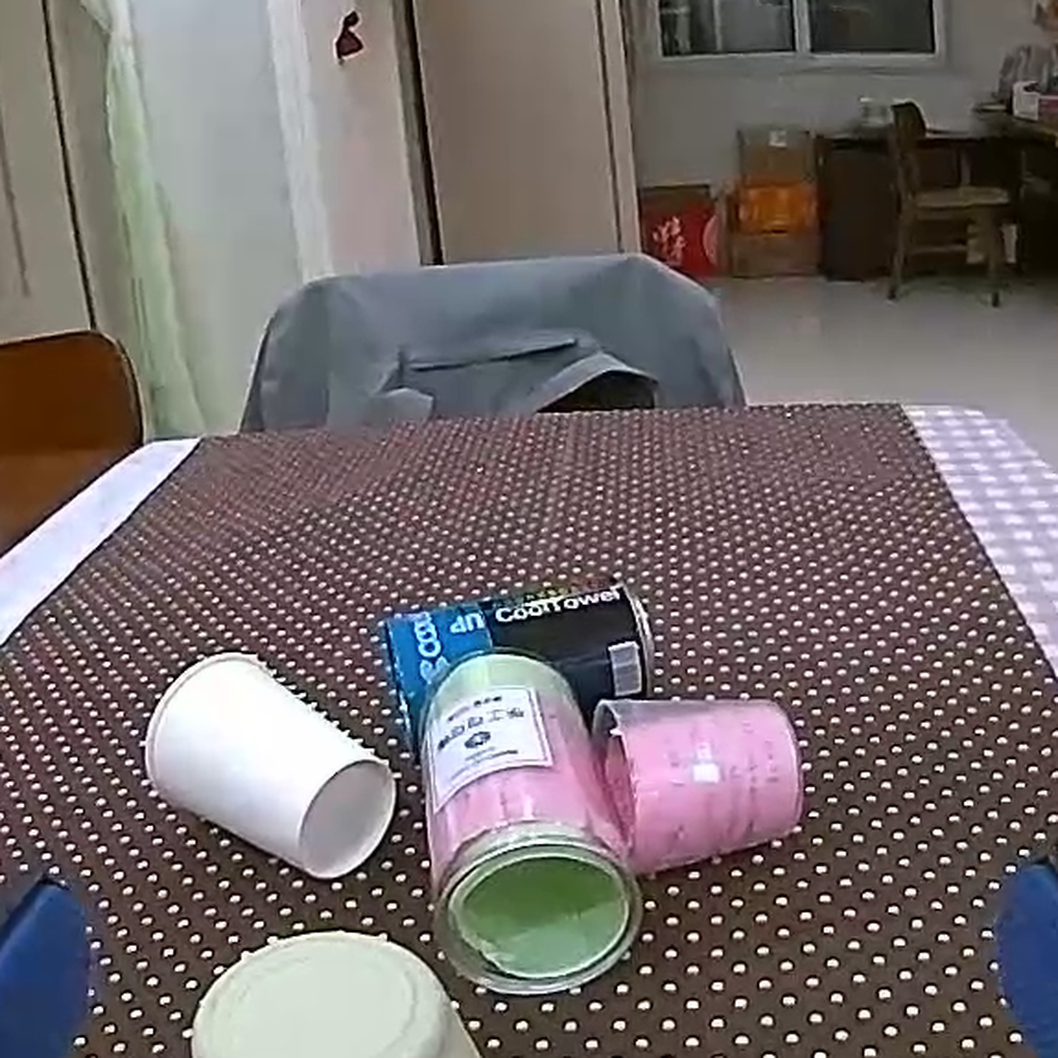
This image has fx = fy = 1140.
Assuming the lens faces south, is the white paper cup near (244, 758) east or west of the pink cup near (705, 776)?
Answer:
East.
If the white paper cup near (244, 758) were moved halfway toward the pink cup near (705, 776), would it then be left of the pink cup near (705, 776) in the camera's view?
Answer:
Yes.
